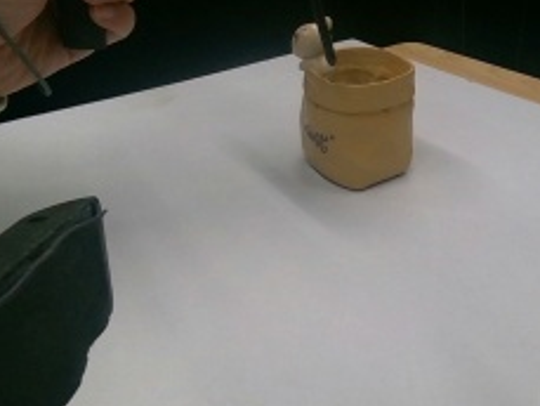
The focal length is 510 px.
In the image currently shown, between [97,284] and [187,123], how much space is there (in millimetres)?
391

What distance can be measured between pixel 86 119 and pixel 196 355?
321mm

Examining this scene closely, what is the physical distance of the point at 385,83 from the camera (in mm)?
306

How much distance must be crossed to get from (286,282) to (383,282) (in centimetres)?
5.2

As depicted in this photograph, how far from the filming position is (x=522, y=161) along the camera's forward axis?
36.0cm

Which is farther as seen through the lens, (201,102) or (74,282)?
(201,102)

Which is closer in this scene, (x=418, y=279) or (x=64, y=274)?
(x=64, y=274)

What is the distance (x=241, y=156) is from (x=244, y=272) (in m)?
0.138

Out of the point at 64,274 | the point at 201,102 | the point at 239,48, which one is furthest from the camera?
the point at 239,48

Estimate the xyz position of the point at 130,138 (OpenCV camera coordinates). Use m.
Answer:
(-0.118, -0.056, 0.449)

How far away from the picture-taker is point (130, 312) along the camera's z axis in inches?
10.72

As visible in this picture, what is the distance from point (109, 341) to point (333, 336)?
0.108 metres

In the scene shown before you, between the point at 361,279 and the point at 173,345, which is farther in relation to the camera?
the point at 361,279

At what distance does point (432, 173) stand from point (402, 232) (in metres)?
0.075

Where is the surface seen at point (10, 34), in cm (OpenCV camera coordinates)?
(-13.0, -8.5, 26.4)

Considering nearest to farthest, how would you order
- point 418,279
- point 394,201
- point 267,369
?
point 267,369 → point 418,279 → point 394,201

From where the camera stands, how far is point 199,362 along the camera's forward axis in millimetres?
240

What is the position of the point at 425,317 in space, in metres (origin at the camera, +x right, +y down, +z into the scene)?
(0.076, 0.056, 0.248)

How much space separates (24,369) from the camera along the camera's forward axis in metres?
0.069

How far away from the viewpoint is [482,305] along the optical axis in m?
0.250

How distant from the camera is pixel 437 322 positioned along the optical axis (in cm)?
24.5

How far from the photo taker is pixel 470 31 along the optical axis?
1.448 meters

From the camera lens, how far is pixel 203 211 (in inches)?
13.62
